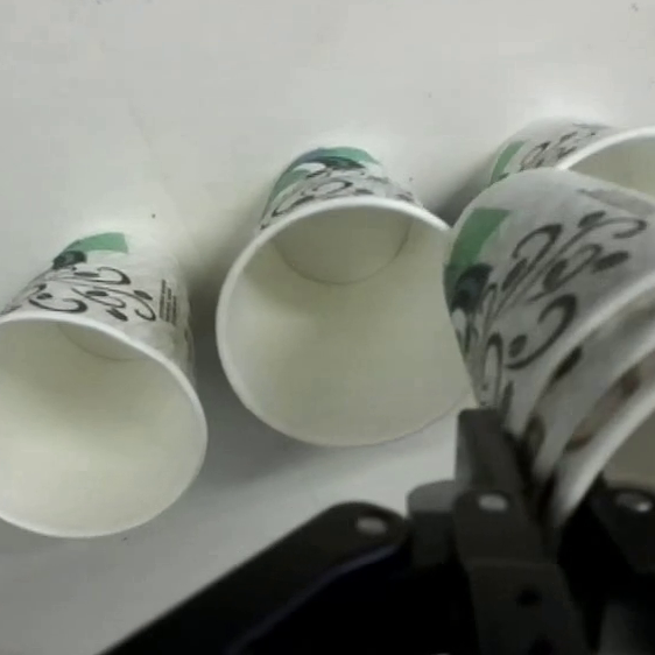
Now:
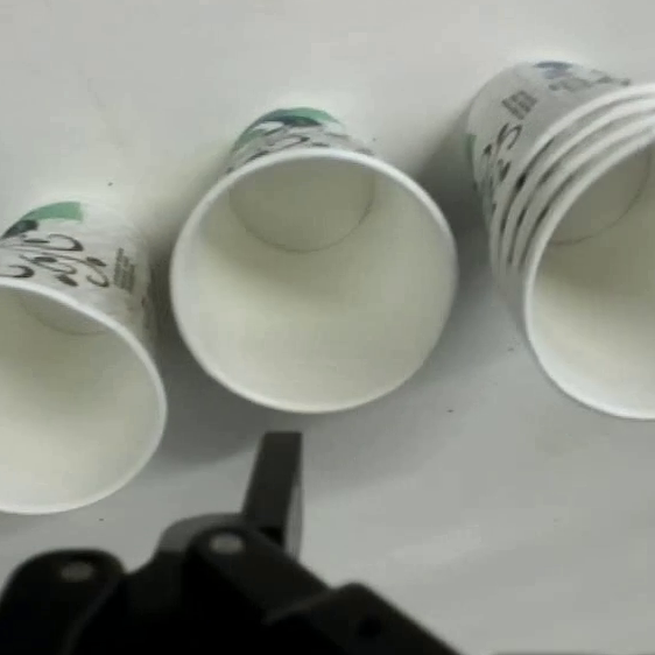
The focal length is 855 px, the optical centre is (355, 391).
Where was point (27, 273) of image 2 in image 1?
[80, 307]
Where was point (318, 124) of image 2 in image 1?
[360, 166]
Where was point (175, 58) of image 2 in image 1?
[221, 98]
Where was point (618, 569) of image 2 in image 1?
hidden
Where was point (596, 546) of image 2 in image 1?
hidden
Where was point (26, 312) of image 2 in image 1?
[65, 337]
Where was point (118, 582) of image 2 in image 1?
on the gripper
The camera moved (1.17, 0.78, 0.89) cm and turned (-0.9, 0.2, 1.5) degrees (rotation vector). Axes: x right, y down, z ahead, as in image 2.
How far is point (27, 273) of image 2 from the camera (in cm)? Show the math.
In image 1: (80, 307)
Lens distortion: small
Without the rotation = (80, 307) rotated by (0.9, -0.2, -1.5) degrees = (74, 301)
Shift in x = 74 - 27 = 47 px
Pixels from centre = 74 - 355 = -281 px
Depth = (focal length · move right - pixels from centre · move ahead) / shift = (855 · 1.17 - (-281) · 0.89) / 47 = (1000.35 - (-250.09)) / 47 = 1250.44 / 47 = 26.6 cm
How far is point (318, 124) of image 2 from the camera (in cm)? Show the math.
In image 1: (360, 166)
Lens distortion: small
Without the rotation = (360, 166) rotated by (0.9, -0.2, -1.5) degrees = (351, 152)
Shift in x = 351 - 318 = 33 px
Pixels from centre = 351 - 355 = -4 px
Depth = (focal length · move right - pixels from centre · move ahead) / shift = (855 · 1.17 - (-4) · 0.89) / 33 = (1000.35 - (-3.56)) / 33 = 1003.91 / 33 = 30.4 cm
